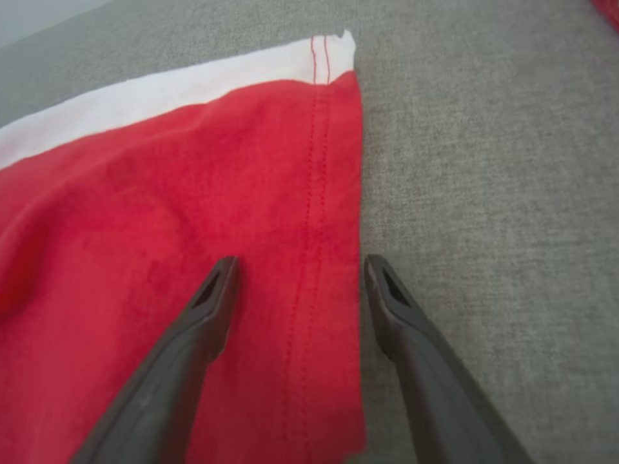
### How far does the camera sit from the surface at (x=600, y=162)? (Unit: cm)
7.8

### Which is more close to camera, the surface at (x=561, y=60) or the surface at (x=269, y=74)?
surface at (x=561, y=60)

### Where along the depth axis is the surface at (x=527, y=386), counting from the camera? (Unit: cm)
6.5

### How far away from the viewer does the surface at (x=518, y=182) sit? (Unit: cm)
8.0

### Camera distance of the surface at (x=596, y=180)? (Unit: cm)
7.7

